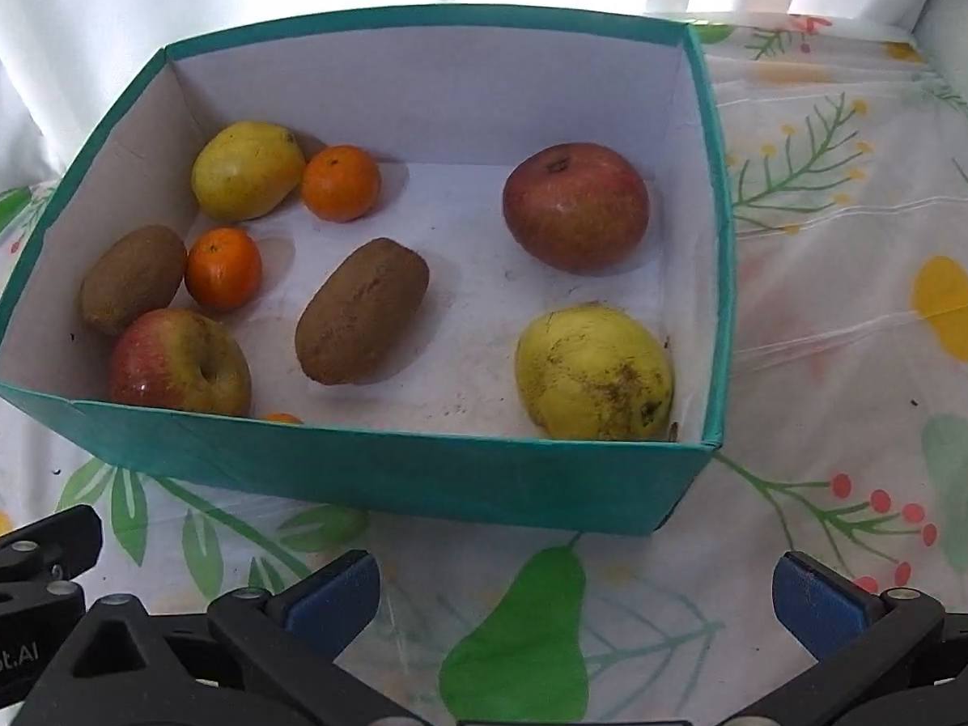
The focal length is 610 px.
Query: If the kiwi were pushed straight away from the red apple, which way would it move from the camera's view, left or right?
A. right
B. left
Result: B.
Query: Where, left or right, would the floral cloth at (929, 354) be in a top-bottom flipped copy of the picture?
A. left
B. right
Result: B.
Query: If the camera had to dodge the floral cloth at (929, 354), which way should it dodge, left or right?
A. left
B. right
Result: A.
